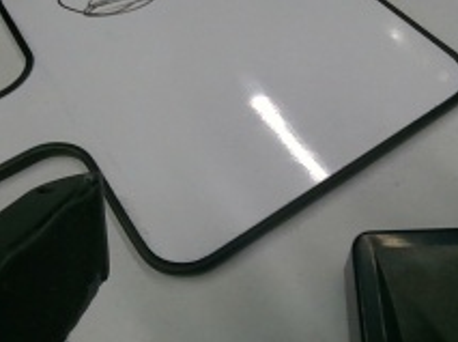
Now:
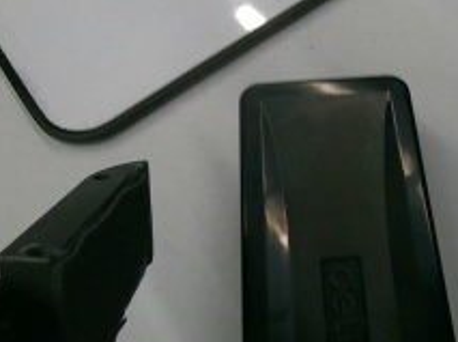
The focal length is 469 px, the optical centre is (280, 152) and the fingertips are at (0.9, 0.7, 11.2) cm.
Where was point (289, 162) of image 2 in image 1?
[406, 311]
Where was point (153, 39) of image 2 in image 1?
[248, 173]
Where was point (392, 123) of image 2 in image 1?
out of view
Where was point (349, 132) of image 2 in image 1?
out of view
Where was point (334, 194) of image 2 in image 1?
out of view
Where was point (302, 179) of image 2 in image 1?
[420, 329]
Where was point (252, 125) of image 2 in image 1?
[366, 273]
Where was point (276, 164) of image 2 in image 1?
[394, 313]
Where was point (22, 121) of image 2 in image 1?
[123, 250]
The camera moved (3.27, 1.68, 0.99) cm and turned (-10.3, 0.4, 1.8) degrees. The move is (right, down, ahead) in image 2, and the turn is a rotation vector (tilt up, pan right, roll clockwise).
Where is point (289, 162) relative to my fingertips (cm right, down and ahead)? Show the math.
In image 1: (406, 311)
Lens distortion: small
With the camera's turn undone = (406, 311) rotated by (10.3, -0.4, -1.8) degrees = (401, 218)
Shift in x = 401 − 289 = 112 px
Pixels from centre = 401 − 280 = 121 px
Depth = (focal length × move right − pixels from centre × move ahead) / shift = (469 × 3.27 − 121 × 0.99) / 112 = (1533.63 − 119.79) / 112 = 1413.84 / 112 = 12.6 cm
Right of the camera = (x − centre x) × depth / focal length = (289 − 280) × 12.6 / 469 = 0.2 cm
Down from the camera = (y − centre y) × depth / focal length = (162 − 152) × 12.6 / 469 = 0.3 cm
From the fingertips = (right, down, depth) − fingertips = (0.2, 0.3, 12.6) − (0.9, 0.7, 11.2) = (-0.7, -0.4, 1.4) cm
Would closing now pinch that exact spot? maybe
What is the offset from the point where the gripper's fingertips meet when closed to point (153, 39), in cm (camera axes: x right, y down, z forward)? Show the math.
In image 1: (248, 173)
Lens distortion: small
With the camera's turn undone = (248, 173) rotated by (10.3, -0.4, -1.8) degrees = (244, 89)
Shift in x = 244 − 153 = 91 px
Pixels from centre = 244 − 280 = -36 px
Depth = (focal length × move right − pixels from centre × move ahead) / shift = (469 × 3.27 − (-36) × 0.99) / 91 = (1533.63 − (-35.64)) / 91 = 1569.27 / 91 = 17.2 cm
Right of the camera = (x − centre x) × depth / focal length = (153 − 280) × 17.2 / 469 = -4.7 cm
Down from the camera = (y − centre y) × depth / focal length = (39 − 152) × 17.2 / 469 = -4.1 cm
From the fingertips = (right, down, depth) − fingertips = (-4.7, -4.1, 17.2) − (0.9, 0.7, 11.2) = (-5.6, -4.8, 6.0) cm
Would closing now pinch that exact spot? no
